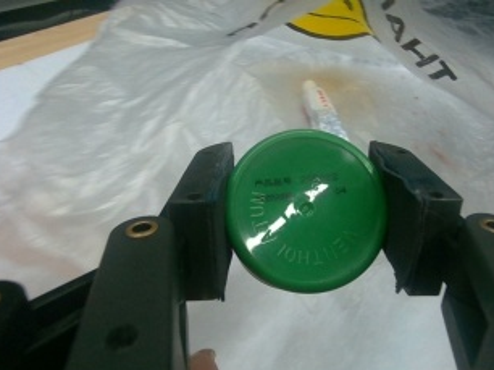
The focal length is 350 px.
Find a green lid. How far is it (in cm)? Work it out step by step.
Position in the image: (304, 212)
Endpoints: (305, 130), (305, 291)
Span in the image = 291 - 130 = 161 px
Physical span ≈ 4.4 cm
Distance = focal length × physical span / span in the image = 350 × 4.4 / 161 = 9.6 cm
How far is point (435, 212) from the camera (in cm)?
7.8
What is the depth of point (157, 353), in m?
0.047
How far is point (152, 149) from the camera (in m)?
0.278
